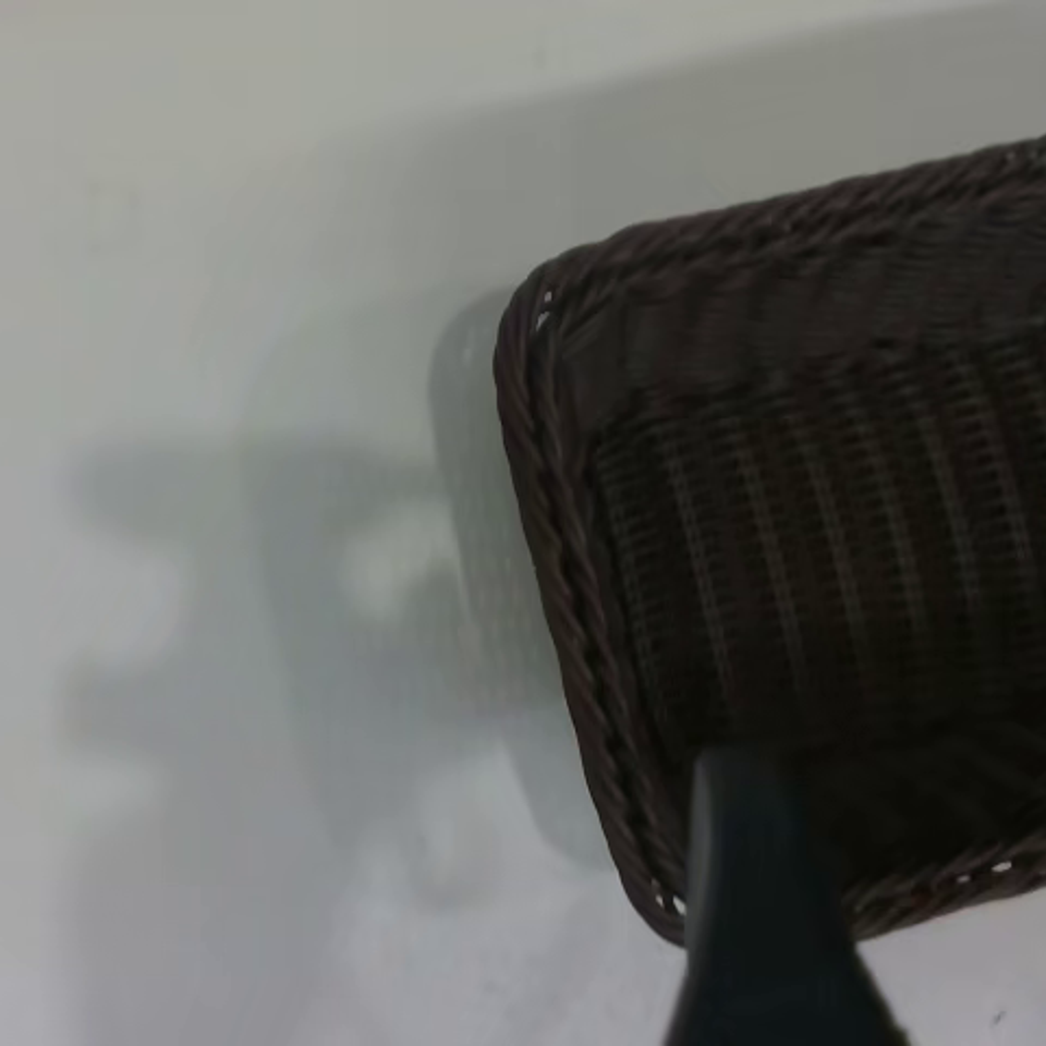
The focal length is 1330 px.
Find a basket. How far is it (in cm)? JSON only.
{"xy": [853, 500], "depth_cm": 44.9}
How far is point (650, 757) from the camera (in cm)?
36.6
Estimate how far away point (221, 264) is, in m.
0.44
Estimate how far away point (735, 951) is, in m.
0.09
